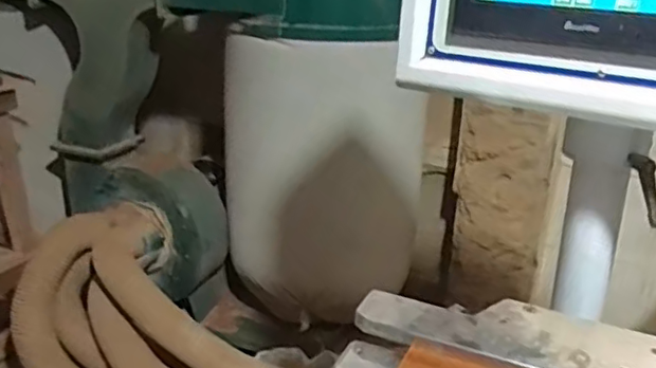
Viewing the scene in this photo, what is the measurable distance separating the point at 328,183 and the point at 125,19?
0.720m

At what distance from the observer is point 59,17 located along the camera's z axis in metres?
2.159

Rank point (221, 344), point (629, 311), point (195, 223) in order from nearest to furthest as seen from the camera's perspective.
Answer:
1. point (221, 344)
2. point (195, 223)
3. point (629, 311)

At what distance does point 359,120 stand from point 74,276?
89.3 cm

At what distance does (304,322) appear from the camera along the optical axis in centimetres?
198.0

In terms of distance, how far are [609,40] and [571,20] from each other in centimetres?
4.1

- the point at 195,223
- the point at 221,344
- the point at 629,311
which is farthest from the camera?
the point at 629,311

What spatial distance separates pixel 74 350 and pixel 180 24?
1.210m

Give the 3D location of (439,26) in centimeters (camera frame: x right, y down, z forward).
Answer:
(12.3, -17.4, 70.8)

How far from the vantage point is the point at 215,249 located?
2068 mm

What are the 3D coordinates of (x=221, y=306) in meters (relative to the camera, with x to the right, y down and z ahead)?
(-0.361, 0.414, 2.169)

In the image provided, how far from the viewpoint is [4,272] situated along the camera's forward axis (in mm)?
1705

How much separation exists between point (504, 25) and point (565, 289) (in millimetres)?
318

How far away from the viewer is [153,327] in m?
1.748

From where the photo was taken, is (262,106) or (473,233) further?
(473,233)

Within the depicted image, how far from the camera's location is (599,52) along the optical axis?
1.978 feet

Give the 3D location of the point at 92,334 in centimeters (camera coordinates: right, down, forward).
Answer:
(-64.0, 41.0, 174.1)

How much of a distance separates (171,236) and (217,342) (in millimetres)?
391

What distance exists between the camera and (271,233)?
197.4 centimetres

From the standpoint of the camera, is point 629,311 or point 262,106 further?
point 629,311

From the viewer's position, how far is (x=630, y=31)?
588 millimetres

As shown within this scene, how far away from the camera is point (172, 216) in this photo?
75.55 inches
